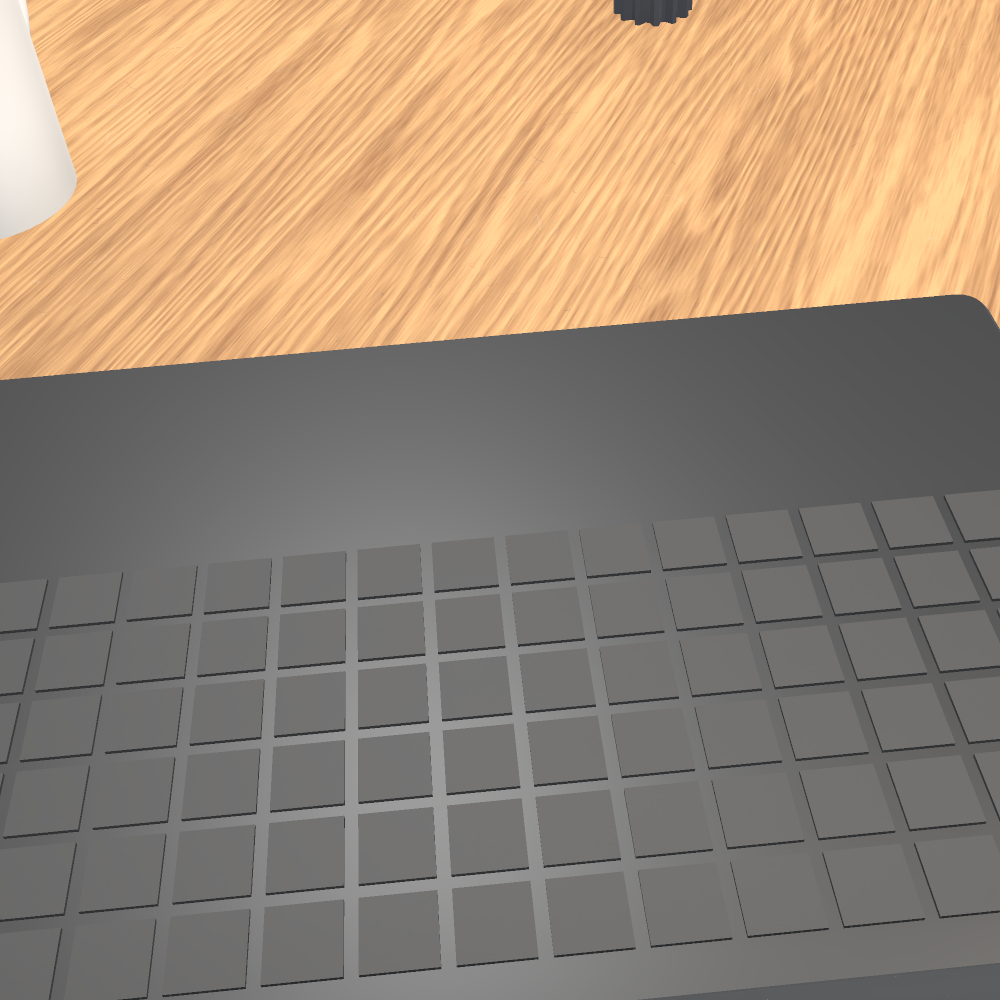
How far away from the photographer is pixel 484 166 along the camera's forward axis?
0.467m

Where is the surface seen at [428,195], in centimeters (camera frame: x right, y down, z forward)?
(-2.6, -11.2, 45.5)

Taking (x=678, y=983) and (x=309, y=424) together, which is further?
(x=309, y=424)

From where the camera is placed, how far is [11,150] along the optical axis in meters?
0.432

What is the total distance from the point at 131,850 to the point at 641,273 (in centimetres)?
24.9

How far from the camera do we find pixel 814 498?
323 mm

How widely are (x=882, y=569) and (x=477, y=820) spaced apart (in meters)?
0.119

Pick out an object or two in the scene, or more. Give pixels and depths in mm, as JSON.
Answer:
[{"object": "laptop", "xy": [510, 667], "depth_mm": 290}]

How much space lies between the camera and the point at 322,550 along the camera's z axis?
31.9 cm

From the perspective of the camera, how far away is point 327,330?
402mm

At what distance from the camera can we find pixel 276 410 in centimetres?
35.7

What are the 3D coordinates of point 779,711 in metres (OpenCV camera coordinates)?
(0.063, 0.047, 0.278)

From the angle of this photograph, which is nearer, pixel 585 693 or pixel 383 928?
pixel 383 928

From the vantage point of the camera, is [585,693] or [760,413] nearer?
[585,693]

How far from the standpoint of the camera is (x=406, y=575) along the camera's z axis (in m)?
0.310

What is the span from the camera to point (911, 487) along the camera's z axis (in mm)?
324

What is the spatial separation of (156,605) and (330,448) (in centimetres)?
6.7

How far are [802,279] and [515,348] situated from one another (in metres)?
0.105
